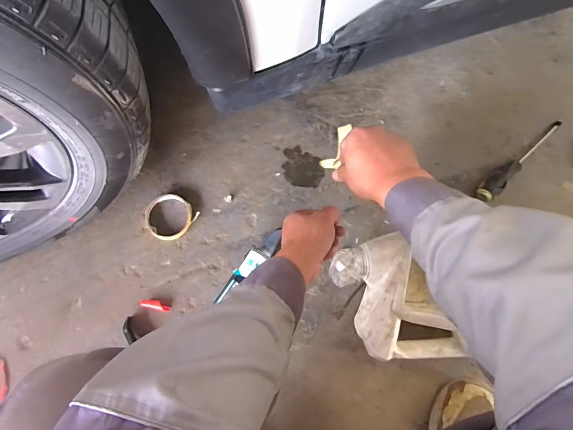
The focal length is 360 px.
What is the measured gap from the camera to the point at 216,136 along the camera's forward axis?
69.5 centimetres

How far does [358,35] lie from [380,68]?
438 mm

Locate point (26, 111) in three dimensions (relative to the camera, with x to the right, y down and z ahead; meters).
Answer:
(-0.227, -0.090, 0.300)

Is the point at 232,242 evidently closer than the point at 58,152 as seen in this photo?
No

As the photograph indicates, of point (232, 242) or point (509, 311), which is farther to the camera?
point (232, 242)

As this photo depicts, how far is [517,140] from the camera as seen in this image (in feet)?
2.47

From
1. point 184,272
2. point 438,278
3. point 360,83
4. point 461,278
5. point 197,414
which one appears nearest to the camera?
point 197,414

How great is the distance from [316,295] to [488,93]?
53.9 cm

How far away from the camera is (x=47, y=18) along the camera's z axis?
9.24 inches

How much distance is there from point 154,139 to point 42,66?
42.8cm

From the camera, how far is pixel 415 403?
0.61 meters

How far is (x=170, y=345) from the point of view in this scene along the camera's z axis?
0.947 feet

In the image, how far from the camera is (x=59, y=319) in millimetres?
579

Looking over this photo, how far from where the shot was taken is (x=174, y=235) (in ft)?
2.08

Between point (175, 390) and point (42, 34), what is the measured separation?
0.869 ft

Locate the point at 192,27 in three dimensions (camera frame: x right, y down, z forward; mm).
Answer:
(-67, -134, 254)

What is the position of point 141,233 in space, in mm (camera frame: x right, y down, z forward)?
(-261, 33, 630)

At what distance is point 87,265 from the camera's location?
60.4 centimetres

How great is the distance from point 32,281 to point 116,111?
421mm

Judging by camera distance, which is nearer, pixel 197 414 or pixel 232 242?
pixel 197 414

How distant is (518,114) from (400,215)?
57.7 cm

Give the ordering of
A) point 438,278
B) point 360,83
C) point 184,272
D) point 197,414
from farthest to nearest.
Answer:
point 360,83, point 184,272, point 438,278, point 197,414

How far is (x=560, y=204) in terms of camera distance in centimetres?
72.6
